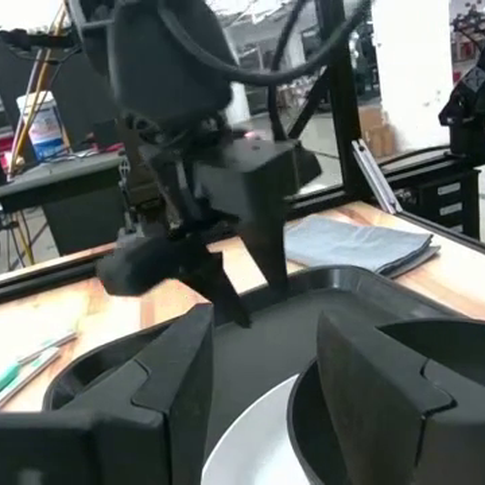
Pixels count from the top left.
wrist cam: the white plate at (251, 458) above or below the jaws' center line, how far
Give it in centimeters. down 17 centimetres
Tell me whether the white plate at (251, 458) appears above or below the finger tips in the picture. below
